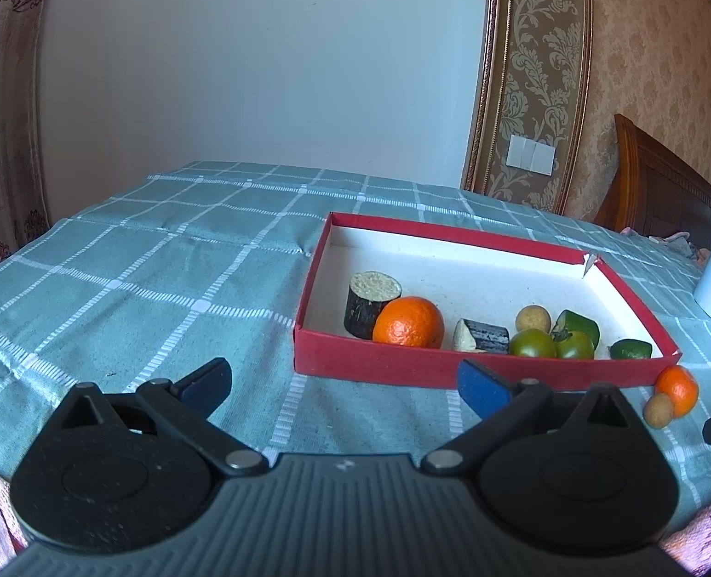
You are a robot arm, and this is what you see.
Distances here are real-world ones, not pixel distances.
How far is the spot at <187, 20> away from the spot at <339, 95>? 44.4 cm.
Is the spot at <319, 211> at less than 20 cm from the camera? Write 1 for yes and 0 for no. 0
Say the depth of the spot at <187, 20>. 56.3 cm.
